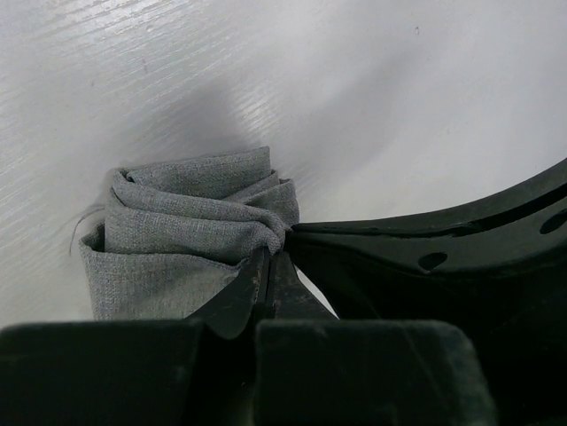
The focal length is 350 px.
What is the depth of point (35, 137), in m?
0.125
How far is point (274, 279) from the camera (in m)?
0.105
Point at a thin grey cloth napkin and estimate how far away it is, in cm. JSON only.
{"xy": [182, 226], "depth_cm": 14.0}
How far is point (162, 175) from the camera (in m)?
0.148
